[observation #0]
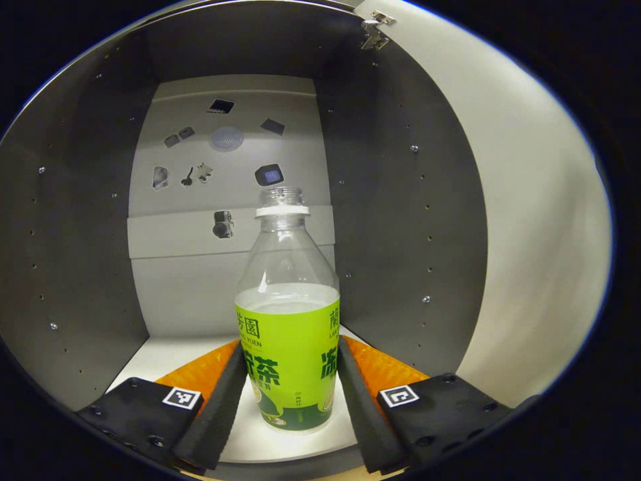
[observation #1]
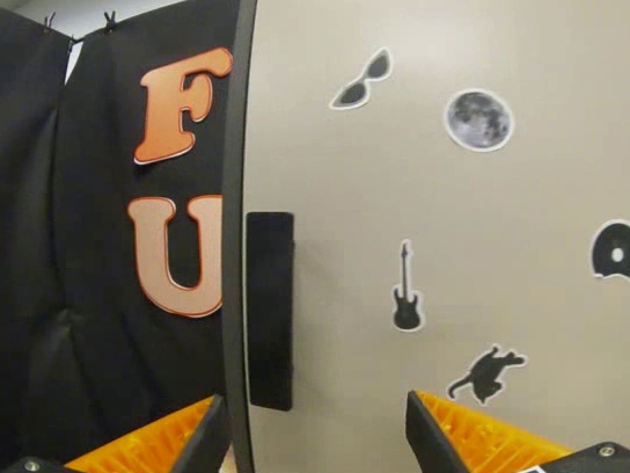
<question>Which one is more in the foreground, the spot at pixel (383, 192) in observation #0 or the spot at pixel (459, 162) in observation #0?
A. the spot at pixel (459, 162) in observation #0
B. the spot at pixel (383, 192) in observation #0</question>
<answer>A</answer>
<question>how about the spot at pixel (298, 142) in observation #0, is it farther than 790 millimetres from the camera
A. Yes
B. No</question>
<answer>B</answer>
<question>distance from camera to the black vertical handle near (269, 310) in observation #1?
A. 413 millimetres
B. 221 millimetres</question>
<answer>B</answer>
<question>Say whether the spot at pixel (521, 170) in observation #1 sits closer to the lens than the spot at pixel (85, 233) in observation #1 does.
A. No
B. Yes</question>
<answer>B</answer>
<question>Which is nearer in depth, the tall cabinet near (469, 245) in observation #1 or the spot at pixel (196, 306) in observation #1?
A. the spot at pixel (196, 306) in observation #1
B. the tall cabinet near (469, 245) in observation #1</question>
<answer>B</answer>
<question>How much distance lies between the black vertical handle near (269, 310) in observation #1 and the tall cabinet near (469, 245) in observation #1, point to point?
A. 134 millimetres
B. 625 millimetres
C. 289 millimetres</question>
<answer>A</answer>
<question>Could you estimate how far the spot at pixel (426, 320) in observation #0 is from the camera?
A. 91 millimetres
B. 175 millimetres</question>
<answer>B</answer>
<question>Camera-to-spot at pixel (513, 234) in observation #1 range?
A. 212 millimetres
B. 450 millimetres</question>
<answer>A</answer>
